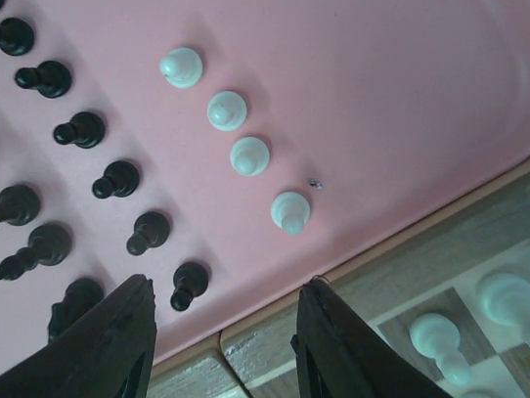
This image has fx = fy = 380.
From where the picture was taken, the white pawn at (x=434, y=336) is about 5 inches away.
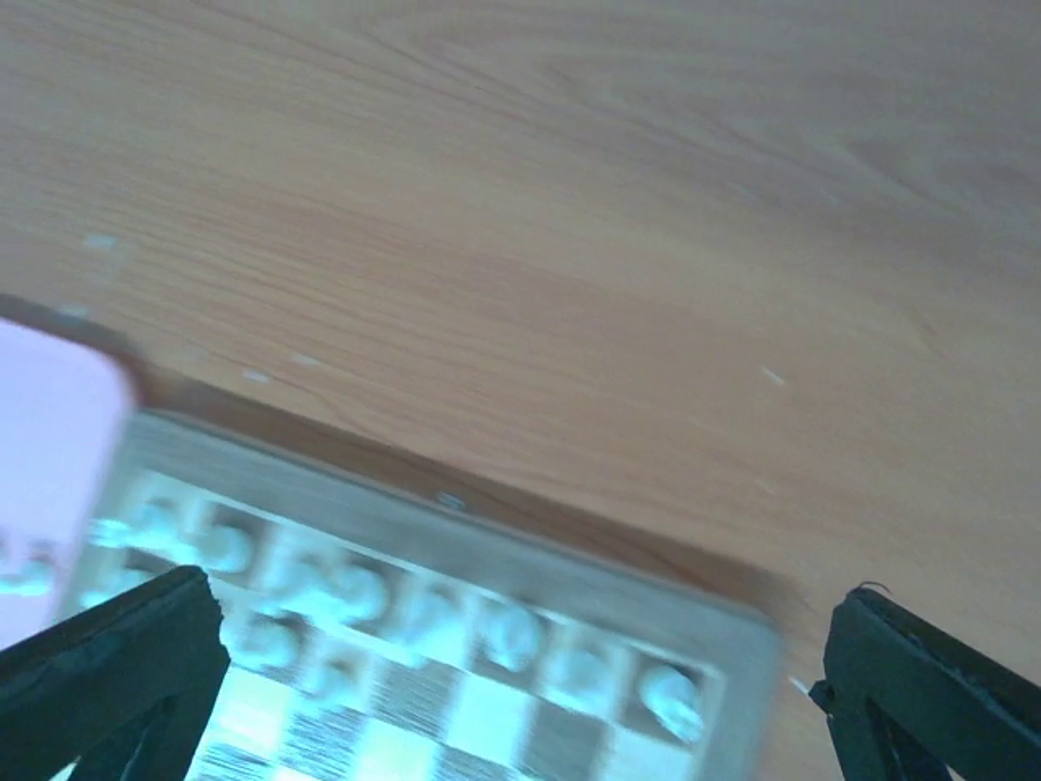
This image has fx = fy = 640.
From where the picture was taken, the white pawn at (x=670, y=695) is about 9 inches away.
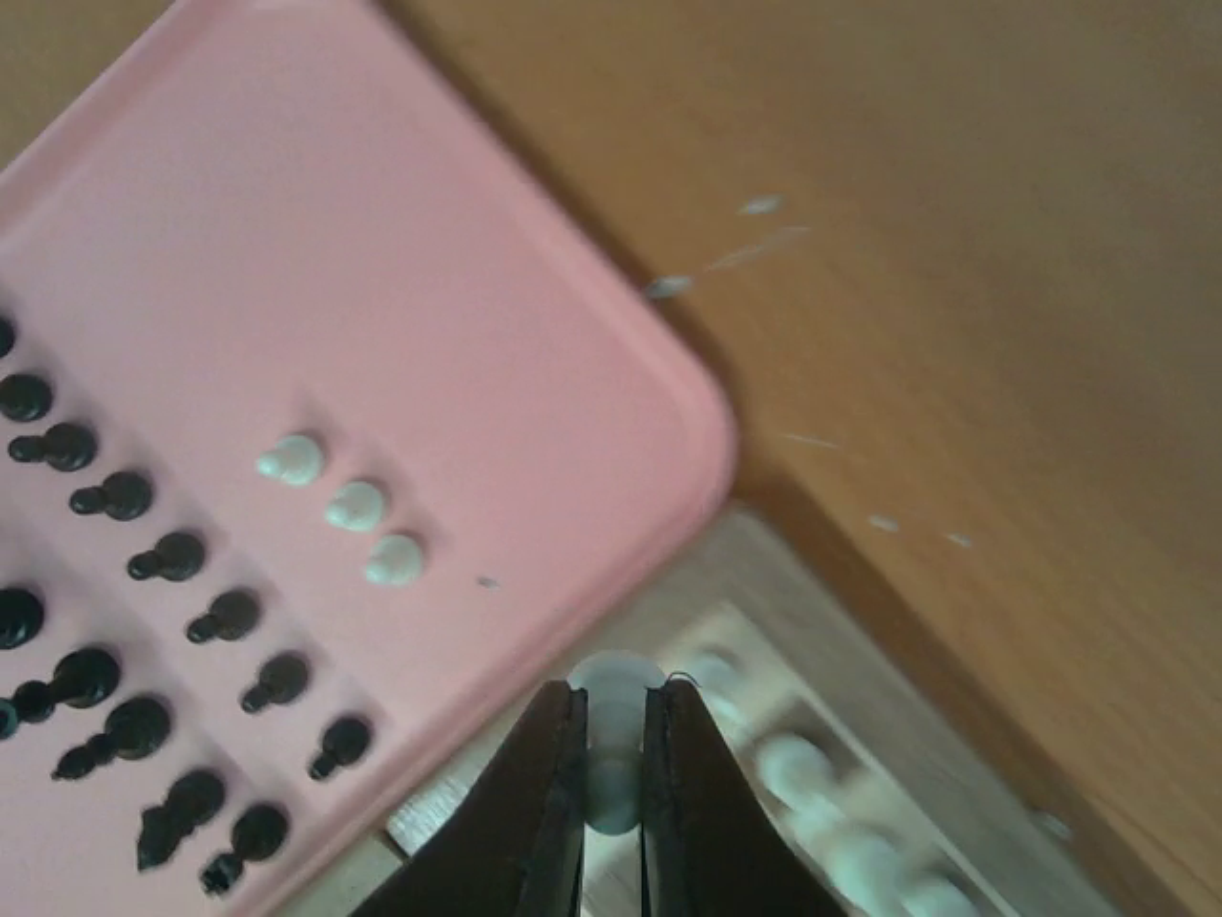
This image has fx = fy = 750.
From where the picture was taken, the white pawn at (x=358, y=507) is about 9 inches away.
